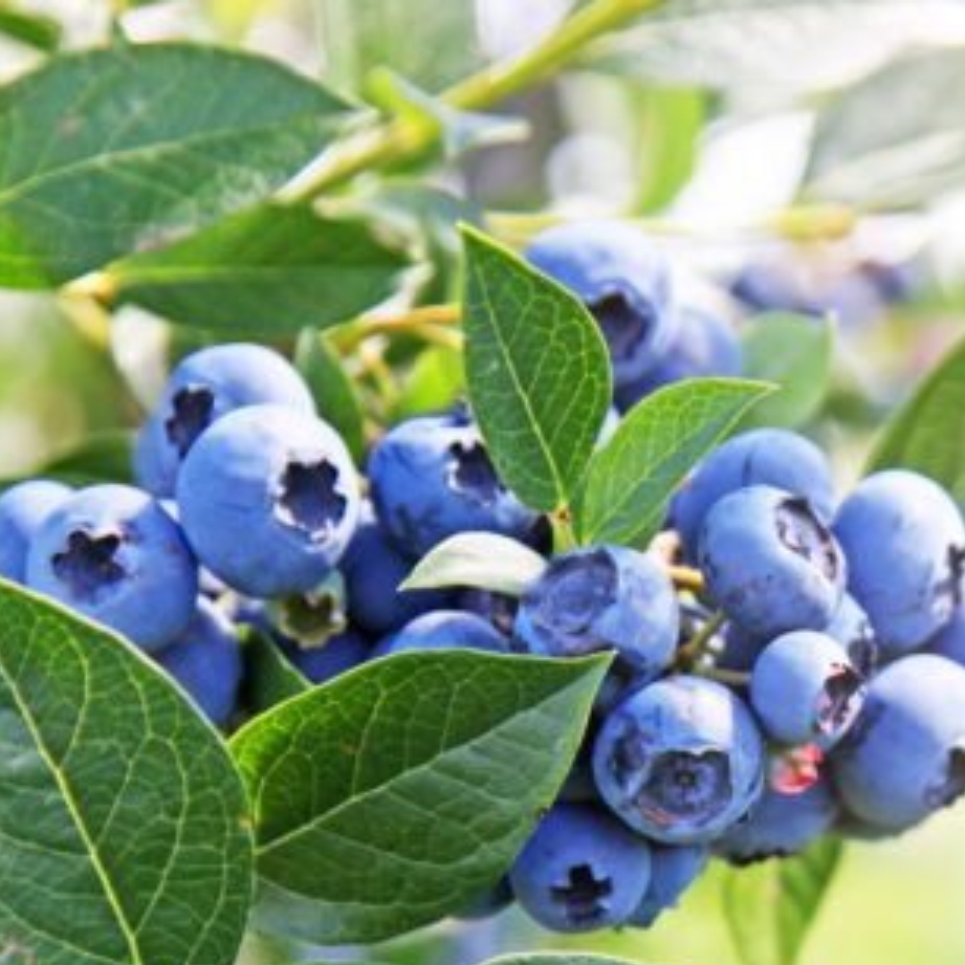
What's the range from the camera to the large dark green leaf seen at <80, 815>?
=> Roughly 24.7 cm.
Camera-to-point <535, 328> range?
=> That's 26.0 cm.
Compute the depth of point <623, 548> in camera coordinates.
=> 26.5 cm, roughly.
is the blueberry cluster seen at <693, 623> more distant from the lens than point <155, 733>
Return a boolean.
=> True
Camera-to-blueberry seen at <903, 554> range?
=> Estimated at 28.7 cm.
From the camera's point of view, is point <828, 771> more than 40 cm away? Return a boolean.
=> False
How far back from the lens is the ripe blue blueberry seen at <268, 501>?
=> 26.8 cm from the camera.
